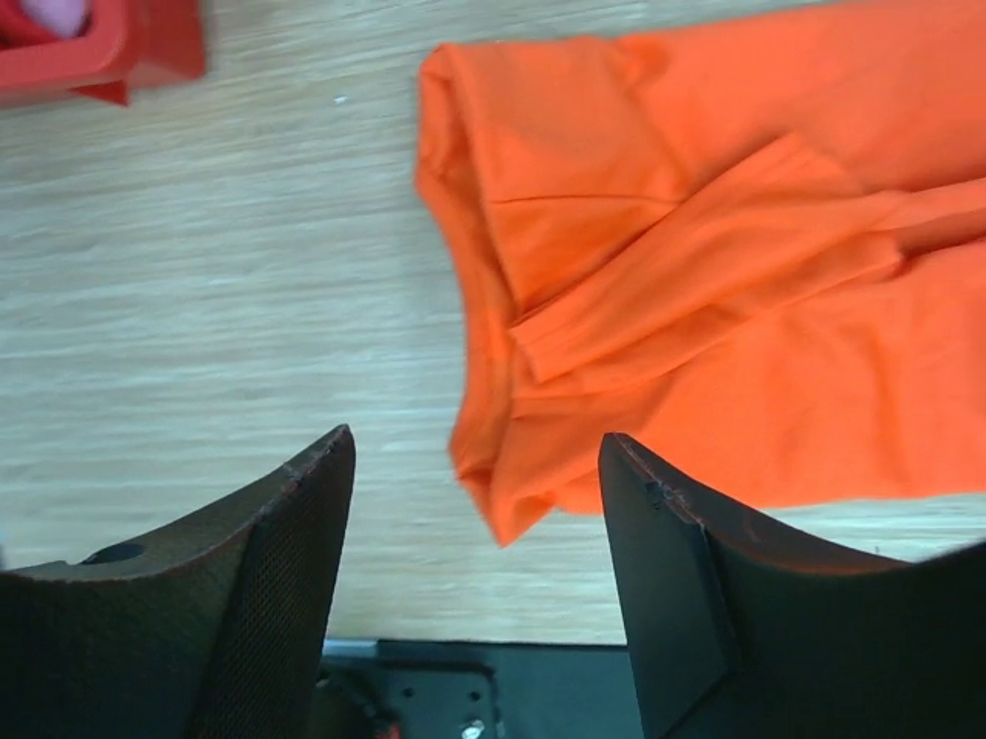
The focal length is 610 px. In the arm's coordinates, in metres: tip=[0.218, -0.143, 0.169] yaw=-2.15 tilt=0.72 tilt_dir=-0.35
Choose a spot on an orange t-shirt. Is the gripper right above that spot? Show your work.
Orange t-shirt: at (714, 227)
Going straight down, the gripper lands at: (541, 360)
Gap right in the image: about 0.075 m
Gap up in the image: about 0.061 m
Image right, in the arm's axes = (cos(yaw), sin(yaw)) = (cos(-2.15), sin(-2.15)) = (-0.547, -0.837)
Image up, in the arm's axes = (-sin(yaw), cos(yaw)) = (0.837, -0.547)
Move = gap right * image right + gap up * image up = 0.075 * (-0.547, -0.837) + 0.061 * (0.837, -0.547) = (0.010, -0.096) m
New position = tip + move = (0.218, -0.143) + (0.010, -0.096) = (0.228, -0.239) m
Length of the move = sqrt(0.010^2 + (-0.096)^2) = 0.097 m
Lined up (within 0.02 m)? 0.097 >= 0.02, so no
